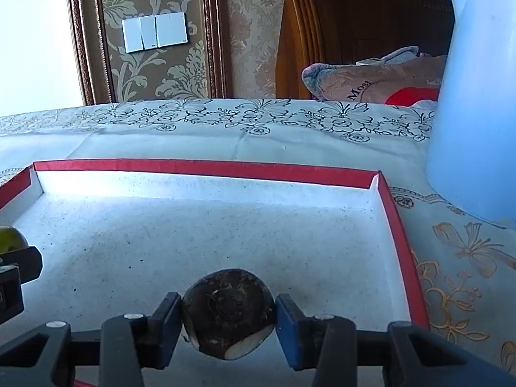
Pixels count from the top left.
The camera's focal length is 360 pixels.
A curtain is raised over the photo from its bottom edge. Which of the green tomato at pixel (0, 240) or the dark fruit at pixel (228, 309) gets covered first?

the dark fruit

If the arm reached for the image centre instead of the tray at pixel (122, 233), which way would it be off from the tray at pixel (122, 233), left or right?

right

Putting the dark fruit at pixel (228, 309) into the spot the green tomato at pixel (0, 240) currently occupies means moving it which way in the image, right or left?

left

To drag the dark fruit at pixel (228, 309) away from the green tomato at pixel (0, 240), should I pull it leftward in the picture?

no

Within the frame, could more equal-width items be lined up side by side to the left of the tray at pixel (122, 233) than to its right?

no

